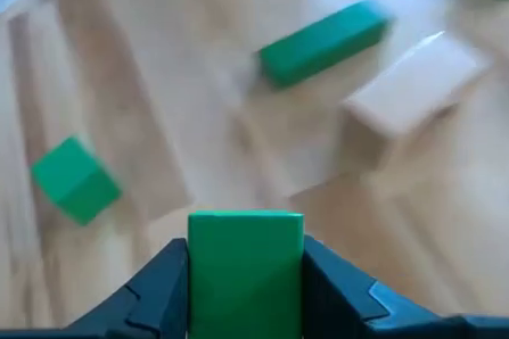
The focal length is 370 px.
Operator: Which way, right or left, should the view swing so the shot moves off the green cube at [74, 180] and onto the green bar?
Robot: right
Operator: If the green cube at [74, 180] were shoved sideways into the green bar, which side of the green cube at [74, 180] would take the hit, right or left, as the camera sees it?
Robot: right
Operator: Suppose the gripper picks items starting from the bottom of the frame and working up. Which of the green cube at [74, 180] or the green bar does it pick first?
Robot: the green cube
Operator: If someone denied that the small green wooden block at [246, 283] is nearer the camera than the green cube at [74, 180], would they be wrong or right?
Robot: wrong
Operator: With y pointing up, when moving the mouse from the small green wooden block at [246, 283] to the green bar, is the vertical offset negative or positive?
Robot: positive
